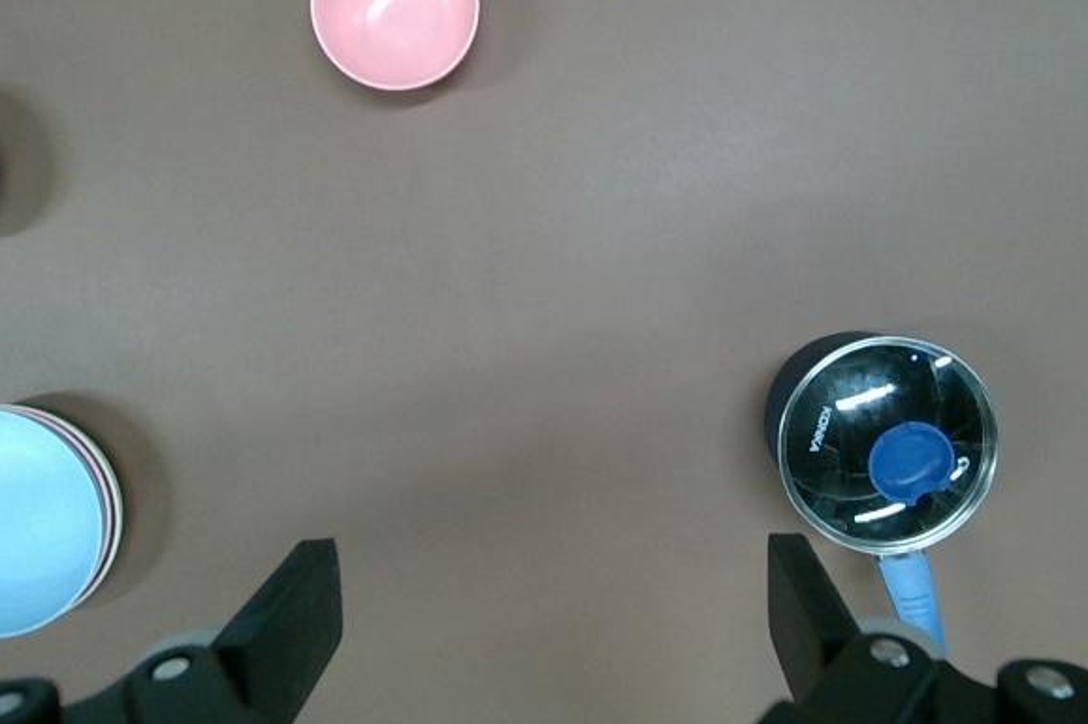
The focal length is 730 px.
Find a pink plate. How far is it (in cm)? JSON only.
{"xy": [396, 4], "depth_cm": 62.6}
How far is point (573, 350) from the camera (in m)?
0.645
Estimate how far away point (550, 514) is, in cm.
65.2
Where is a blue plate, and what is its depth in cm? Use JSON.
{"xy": [48, 497], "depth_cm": 64.4}
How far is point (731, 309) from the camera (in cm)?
64.2
